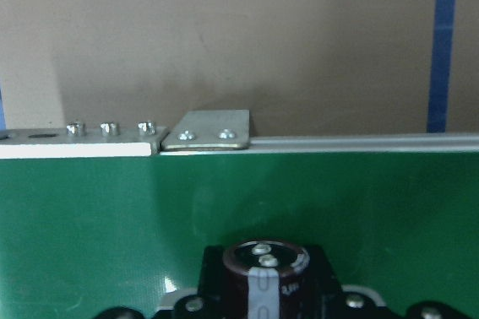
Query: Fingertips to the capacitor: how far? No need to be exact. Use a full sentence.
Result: The Euclidean distance from the gripper fingertips to the capacitor is 35mm.
